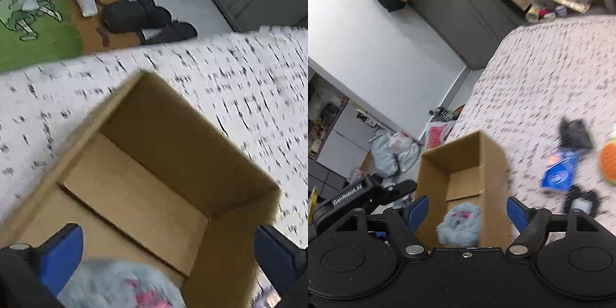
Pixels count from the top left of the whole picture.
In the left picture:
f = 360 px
(1) Pixel (9, 193) and the open cardboard box at pixel (155, 160): which of them is farther from the lens?
Solution: I think the open cardboard box at pixel (155, 160).
(2) How far do you reckon pixel (80, 183) is from the open cardboard box at pixel (155, 160)? Measure in centimetres.
Solution: Somewhere around 7.1 cm.
(3) Which of pixel (184, 170) or pixel (214, 24) is the shorter distance from the camera?
Solution: Going with pixel (184, 170).
(4) Estimate depth: pixel (92, 174). Measure in centimetres.
Solution: It's roughly 29.8 cm from the lens.
(5) What distance separates pixel (80, 183) from the camera? Measure in centimetres.
Solution: That's 28.8 cm.
(6) For this image, is pixel (2, 110) less than 50 cm away from the camera?
Solution: Yes.
(7) Compute the depth of pixel (212, 266) in camera coordinates. Measure in centimetres.
Solution: Looks like 28.3 cm.
